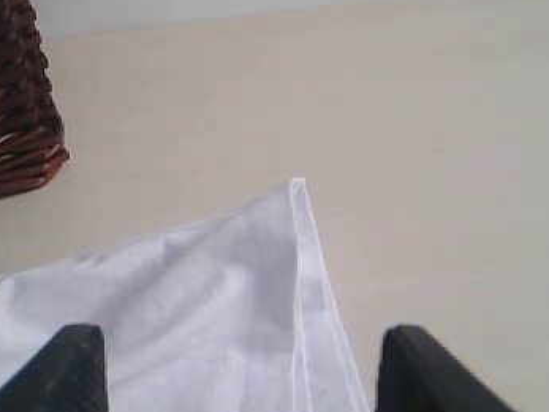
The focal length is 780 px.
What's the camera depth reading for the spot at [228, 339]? 368 mm or so.
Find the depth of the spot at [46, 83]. That's 467 mm.
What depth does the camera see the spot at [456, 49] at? Roughly 582 mm.
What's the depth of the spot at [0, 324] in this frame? Looks like 387 mm.
